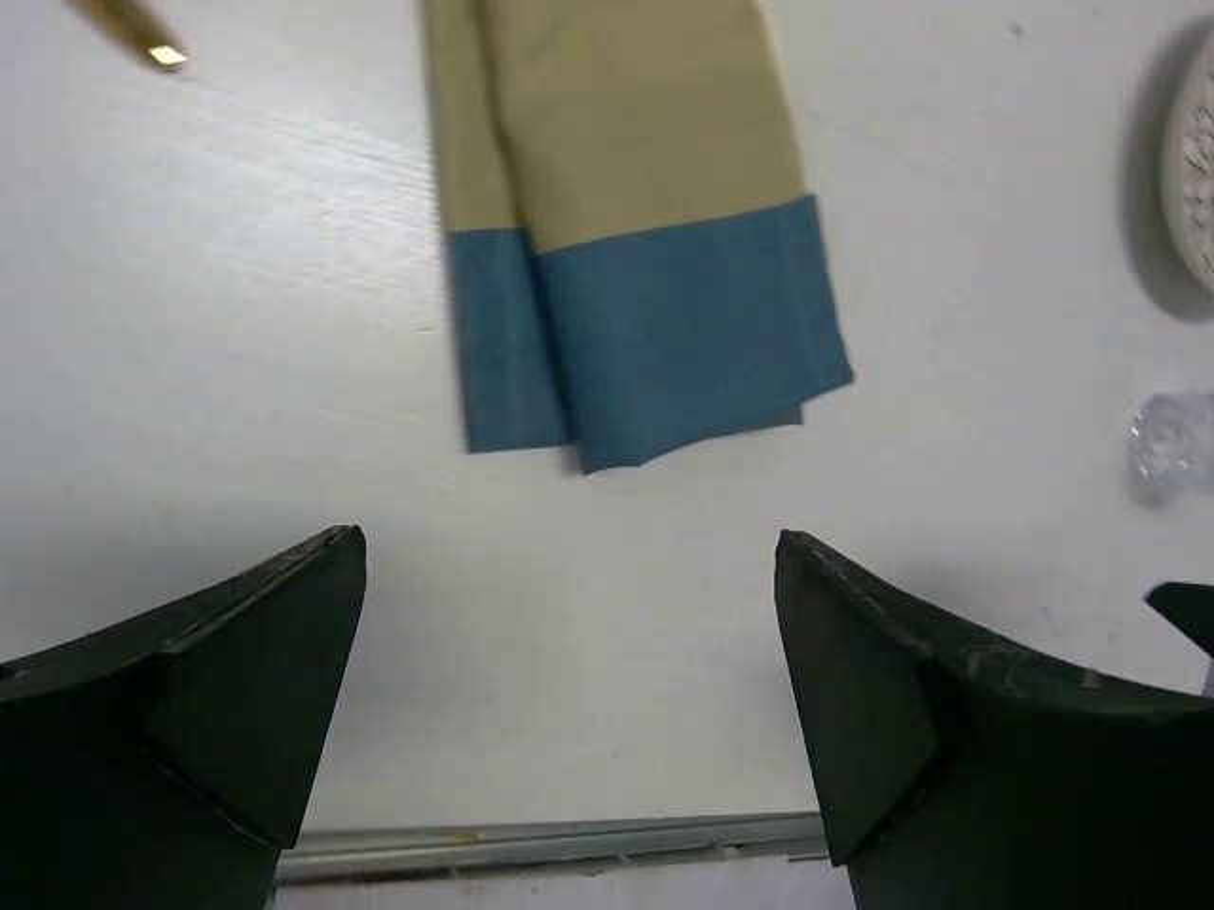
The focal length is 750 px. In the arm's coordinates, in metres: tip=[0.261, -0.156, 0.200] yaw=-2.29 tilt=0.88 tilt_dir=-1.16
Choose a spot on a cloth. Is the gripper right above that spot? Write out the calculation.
Cloth: at (642, 298)
Going straight down, the gripper lands at: (381, 457)
Offset right in the image ≈ 0.104 m
Offset up in the image ≈ 0.067 m
Image right, in the arm's axes = (cos(yaw), sin(yaw)) = (cos(-2.29), sin(-2.29)) = (-0.659, -0.752)
Image up, in the arm's axes = (-sin(yaw), cos(yaw)) = (0.752, -0.659)
Move = offset right × image right + offset up × image up = 0.104 × (-0.659, -0.752) + 0.067 × (0.752, -0.659) = (-0.018, -0.122) m
Target = tip + move = (0.261, -0.156) + (-0.018, -0.122) = (0.243, -0.278) m
Length of the move = √((-0.018)² + (-0.122)²) = 0.123 m
Lined up (within 0.02 m)? 0.123 ≥ 0.02, so no
